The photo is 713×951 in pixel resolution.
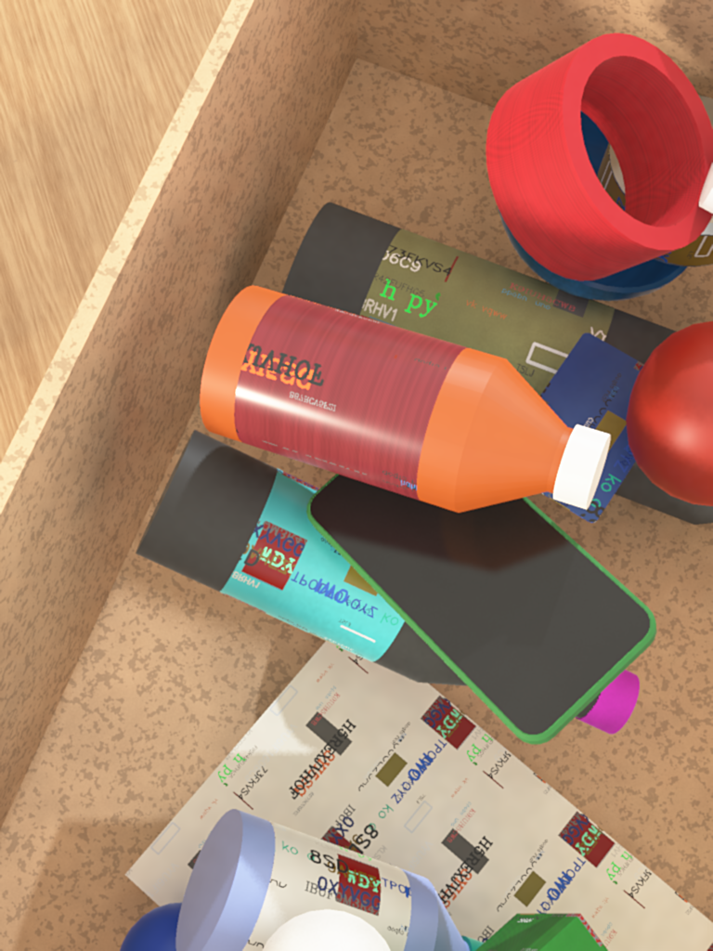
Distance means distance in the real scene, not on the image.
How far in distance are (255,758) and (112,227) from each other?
30.9 centimetres

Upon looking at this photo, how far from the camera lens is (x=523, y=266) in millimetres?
771

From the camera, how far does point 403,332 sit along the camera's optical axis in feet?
1.760

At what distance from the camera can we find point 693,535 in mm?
729

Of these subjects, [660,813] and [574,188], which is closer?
[574,188]

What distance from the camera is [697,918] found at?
0.655 metres

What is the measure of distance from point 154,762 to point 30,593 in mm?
152

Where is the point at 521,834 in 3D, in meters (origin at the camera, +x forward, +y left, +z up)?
(0.664, -0.080, -0.173)

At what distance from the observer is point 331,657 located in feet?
2.253

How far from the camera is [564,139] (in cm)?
56.1

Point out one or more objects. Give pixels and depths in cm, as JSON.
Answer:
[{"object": "phone", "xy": [493, 598], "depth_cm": 54.2}]

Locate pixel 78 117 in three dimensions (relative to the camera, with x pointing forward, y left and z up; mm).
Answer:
(795, 161, 207)

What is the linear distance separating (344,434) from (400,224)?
28.3cm

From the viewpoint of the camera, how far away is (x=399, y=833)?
663 mm

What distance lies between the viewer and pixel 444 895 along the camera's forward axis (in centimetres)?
65.6

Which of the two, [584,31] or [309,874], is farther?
[584,31]

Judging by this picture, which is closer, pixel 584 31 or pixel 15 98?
pixel 584 31
